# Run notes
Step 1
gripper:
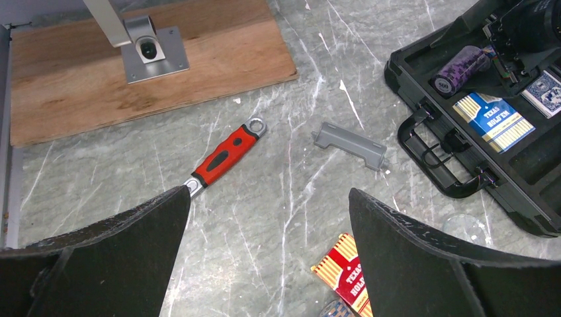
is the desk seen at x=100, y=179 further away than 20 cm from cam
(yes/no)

Yes.

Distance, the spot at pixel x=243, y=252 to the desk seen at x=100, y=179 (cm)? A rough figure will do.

23

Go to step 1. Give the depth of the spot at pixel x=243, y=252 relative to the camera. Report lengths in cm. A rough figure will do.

37

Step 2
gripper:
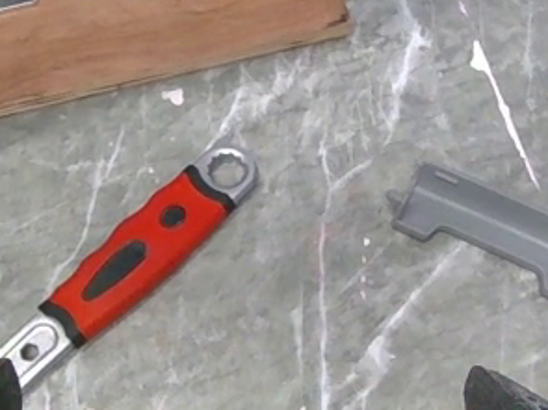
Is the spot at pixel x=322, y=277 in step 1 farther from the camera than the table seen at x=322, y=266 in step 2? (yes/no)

No.

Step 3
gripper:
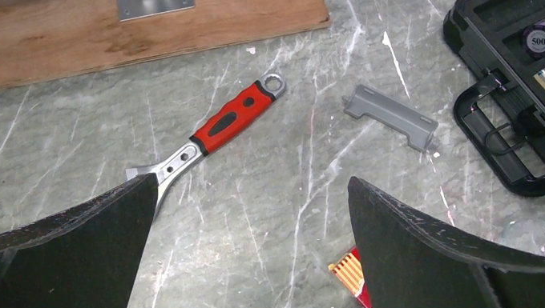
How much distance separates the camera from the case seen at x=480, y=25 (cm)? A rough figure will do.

40

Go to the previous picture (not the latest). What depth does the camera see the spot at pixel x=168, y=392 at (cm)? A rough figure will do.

38

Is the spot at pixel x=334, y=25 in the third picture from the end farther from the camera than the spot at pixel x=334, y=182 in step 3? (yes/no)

Yes.

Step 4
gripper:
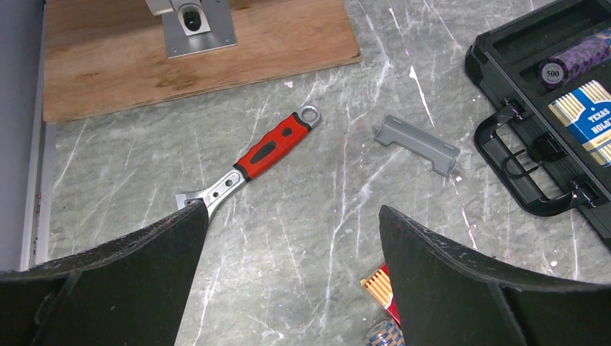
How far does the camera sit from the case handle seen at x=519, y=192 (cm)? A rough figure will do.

37

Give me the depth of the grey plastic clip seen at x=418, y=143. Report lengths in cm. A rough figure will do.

40

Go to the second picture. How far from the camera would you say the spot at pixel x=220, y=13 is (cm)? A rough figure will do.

47

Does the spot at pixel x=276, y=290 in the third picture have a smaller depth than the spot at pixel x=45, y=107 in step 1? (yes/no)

Yes.

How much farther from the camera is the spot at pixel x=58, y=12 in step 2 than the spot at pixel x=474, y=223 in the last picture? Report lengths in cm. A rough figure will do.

9

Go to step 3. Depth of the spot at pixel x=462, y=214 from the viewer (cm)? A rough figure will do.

39

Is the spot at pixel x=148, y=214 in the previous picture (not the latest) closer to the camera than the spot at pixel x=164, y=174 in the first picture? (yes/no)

Yes.

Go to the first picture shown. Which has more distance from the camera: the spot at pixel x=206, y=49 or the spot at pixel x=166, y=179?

spot at pixel x=206, y=49

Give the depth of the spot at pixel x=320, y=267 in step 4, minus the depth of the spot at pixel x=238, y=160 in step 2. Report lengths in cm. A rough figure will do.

-7

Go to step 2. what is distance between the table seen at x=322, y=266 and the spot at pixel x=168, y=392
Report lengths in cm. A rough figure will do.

10

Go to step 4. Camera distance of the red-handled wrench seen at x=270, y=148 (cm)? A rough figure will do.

39

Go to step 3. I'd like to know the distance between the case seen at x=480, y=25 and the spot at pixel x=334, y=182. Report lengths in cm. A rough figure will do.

25

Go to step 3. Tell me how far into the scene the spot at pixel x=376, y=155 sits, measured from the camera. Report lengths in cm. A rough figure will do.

40

